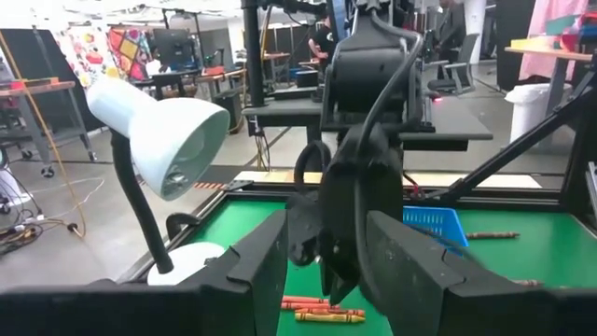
As far as I can tell, the yellow-tipped orange crayon seen at <332, 318> is 392 mm from the camera.
In the end effector frame, the vertical misalignment between the approach axis and the yellow-tipped orange crayon seen at <332, 318> is 259 mm down.
The lateral move that lines the hand up with the yellow-tipped orange crayon seen at <332, 318> is 30 mm to the right.
